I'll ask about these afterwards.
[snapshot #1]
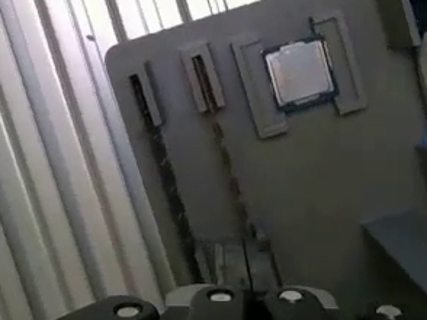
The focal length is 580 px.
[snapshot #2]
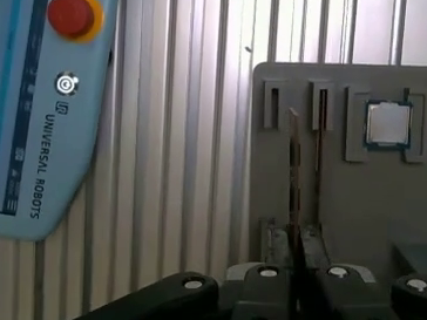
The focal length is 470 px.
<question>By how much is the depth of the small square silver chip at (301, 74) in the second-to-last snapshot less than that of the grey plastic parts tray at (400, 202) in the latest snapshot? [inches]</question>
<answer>2 inches</answer>
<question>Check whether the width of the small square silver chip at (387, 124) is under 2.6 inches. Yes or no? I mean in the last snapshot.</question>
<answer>Yes</answer>
